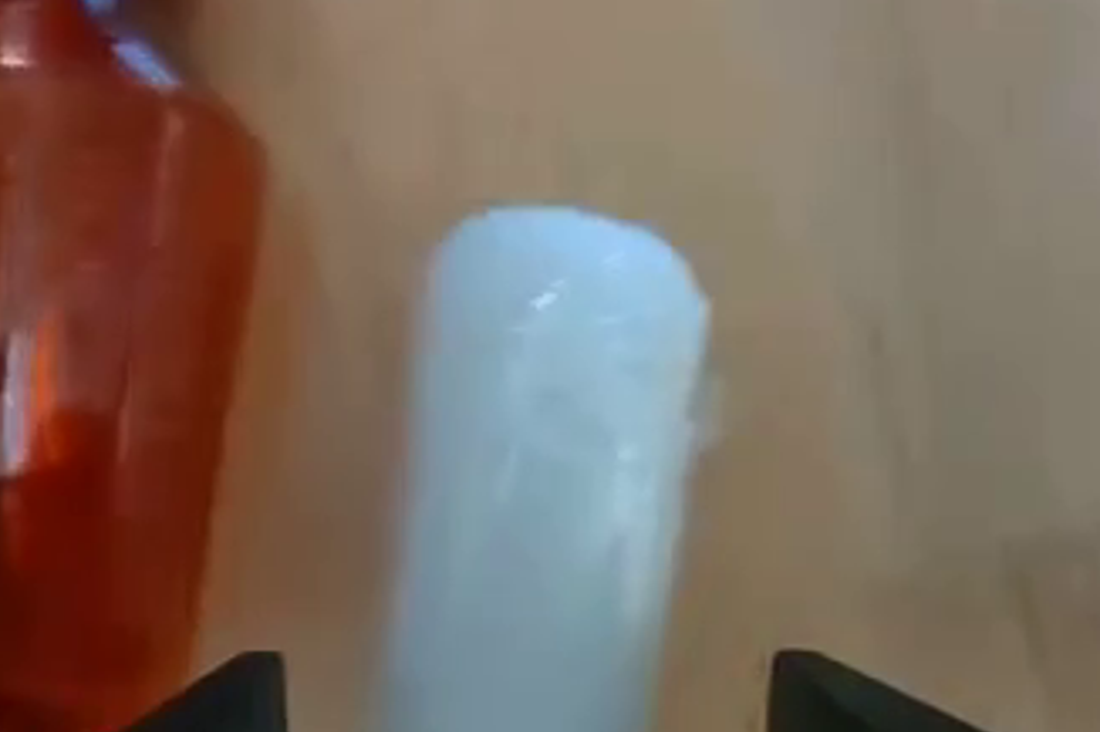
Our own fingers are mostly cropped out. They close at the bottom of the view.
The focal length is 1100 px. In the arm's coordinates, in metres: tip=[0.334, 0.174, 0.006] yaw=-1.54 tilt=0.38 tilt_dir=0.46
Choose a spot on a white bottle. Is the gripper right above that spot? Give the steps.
White bottle: at (524, 598)
Going straight down, the gripper lands at: (560, 718)
Offset right in the image ~ -0.003 m
Offset up in the image ~ 0.012 m
Image right, in the arm's axes = (cos(yaw), sin(yaw)) = (cos(-1.54), sin(-1.54)) = (0.031, -1.000)
Image up, in the arm's axes = (-sin(yaw), cos(yaw)) = (1.000, 0.031)
Move = offset right * image right + offset up * image up = -0.003 * (0.031, -1.000) + 0.012 * (1.000, 0.031) = (0.012, 0.003) m
Target = tip + move = (0.334, 0.174) + (0.012, 0.003) = (0.346, 0.177) m
Distance to move = sqrt(0.012**2 + 0.003**2) = 0.012 m
Lined up (within 0.02 m)? 0.012 < 0.02, so yes
